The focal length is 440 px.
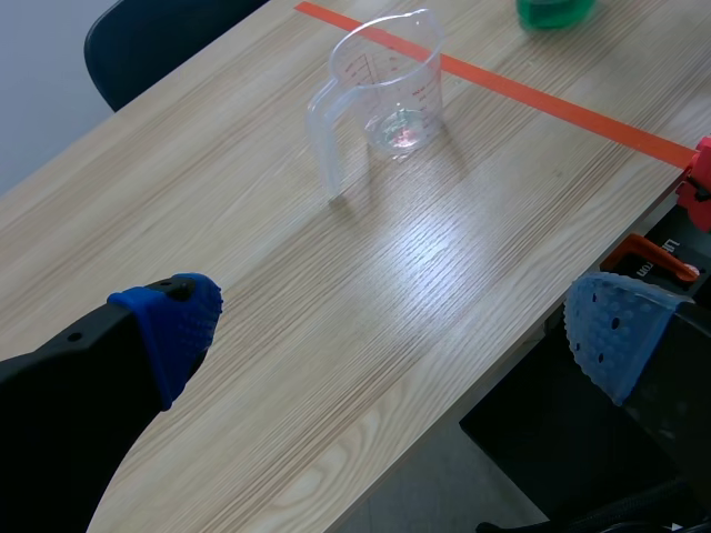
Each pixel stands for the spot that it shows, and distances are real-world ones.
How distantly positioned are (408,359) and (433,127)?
0.695 ft

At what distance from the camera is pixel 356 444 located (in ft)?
0.910

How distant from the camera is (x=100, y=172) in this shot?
526 millimetres

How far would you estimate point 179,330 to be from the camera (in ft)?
0.299

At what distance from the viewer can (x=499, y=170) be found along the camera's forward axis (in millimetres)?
358

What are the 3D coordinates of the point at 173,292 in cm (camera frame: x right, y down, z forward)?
(-3.9, 0.4, 9.1)

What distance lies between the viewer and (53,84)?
0.852 meters

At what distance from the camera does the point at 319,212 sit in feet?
1.280

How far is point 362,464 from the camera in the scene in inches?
10.65

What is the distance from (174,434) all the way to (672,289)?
0.517 m

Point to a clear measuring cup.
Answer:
[388,90]

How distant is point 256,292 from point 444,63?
0.997ft

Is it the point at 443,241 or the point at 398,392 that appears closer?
the point at 398,392

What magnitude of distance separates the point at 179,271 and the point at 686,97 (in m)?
0.452

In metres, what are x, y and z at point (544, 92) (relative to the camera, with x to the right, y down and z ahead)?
(0.167, -0.164, 0.388)

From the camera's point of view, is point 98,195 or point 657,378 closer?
point 657,378

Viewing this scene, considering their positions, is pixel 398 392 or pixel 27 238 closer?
pixel 398 392

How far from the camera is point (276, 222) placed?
1.310ft
